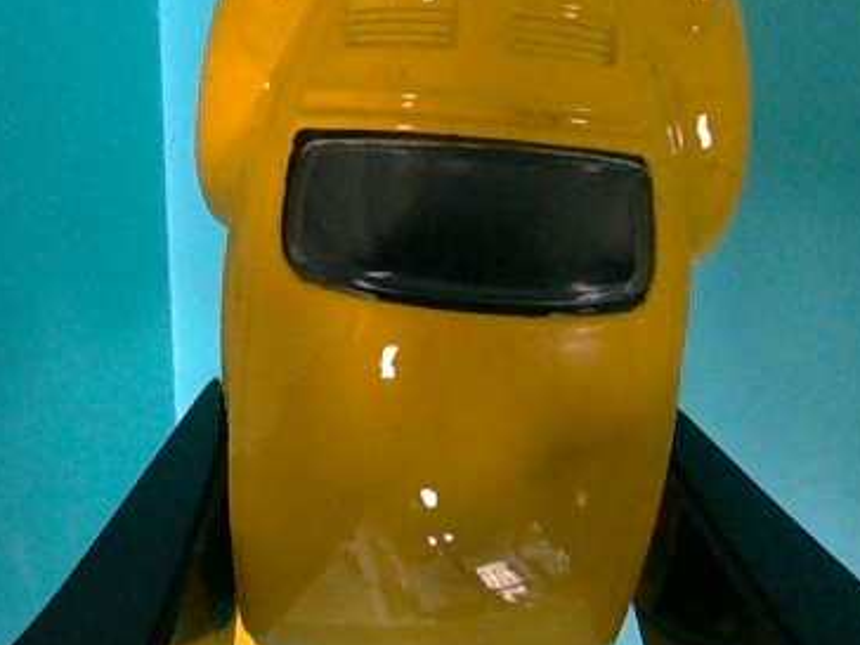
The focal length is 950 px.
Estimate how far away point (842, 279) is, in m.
0.171
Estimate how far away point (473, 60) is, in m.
0.068
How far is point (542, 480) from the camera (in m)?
0.070
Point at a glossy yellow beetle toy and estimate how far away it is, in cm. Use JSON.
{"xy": [457, 322], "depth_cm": 6.7}
